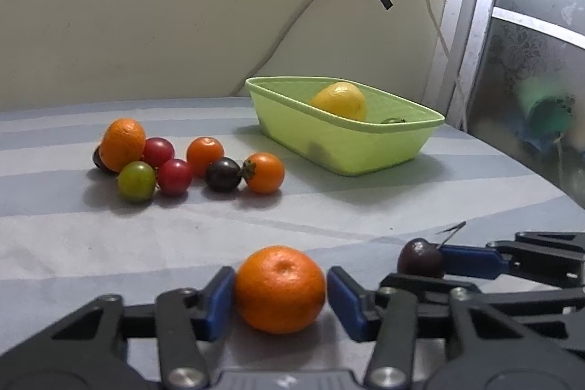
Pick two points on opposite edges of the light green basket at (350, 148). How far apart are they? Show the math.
Real size ≈ 17.8 cm
Opposite edges: (250, 95), (418, 151)
Size in pixels = √((418 - 250)² + (151 - 95)²) = 177 px
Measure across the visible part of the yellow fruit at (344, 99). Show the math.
Real size ≈ 4.7 cm
Opposite edges: (319, 91), (366, 106)
Size in pixels = √((366 - 319)² + (106 - 91)²) = 49 px
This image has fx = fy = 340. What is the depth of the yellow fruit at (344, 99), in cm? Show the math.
Distance from the camera = focal length · real size / size in pixels = 340 · 4.7 / 49 = 32.6 cm
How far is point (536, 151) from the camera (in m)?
0.518
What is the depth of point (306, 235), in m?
0.213
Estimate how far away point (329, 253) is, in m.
0.201
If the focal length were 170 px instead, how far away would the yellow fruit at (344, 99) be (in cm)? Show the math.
Distance from the camera = focal length · real size / size in pixels = 170 · 4.7 / 49 = 16.3 cm
